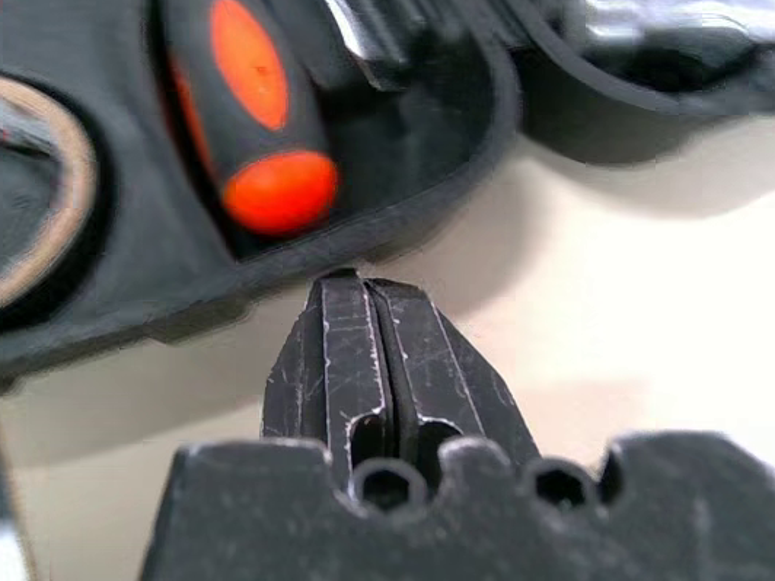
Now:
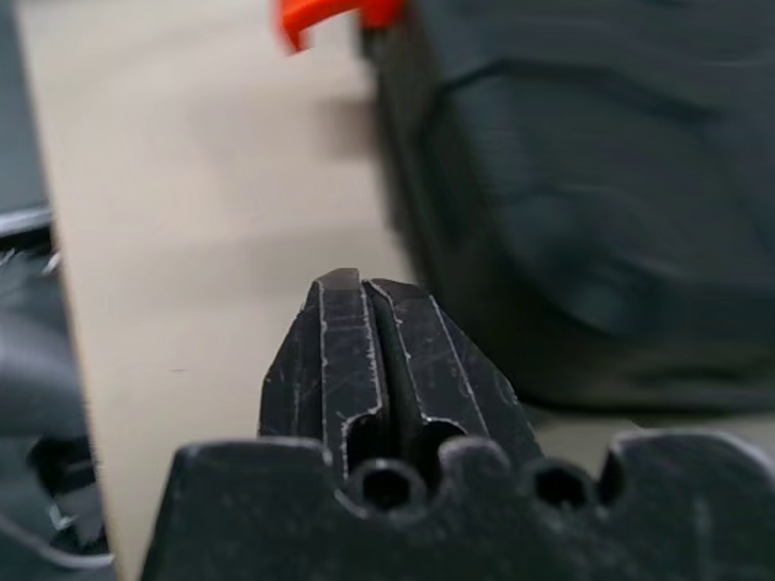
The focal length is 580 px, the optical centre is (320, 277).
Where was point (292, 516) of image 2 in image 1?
on the gripper
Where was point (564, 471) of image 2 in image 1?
on the gripper
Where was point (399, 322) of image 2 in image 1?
on the gripper
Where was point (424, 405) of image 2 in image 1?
on the gripper
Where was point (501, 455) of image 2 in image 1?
on the gripper
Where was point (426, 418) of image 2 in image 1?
on the gripper
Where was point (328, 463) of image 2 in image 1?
on the gripper
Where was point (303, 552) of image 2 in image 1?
on the gripper
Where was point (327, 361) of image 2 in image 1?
on the gripper
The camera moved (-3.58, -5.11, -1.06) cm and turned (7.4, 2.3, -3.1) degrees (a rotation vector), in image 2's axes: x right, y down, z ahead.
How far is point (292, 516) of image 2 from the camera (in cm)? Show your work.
Match in image 1: it moves with the camera, so can't triangulate
Depth by eye ≈ 5.5 cm
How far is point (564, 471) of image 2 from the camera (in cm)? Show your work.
Match in image 1: it moves with the camera, so can't triangulate
Depth by eye ≈ 6.2 cm
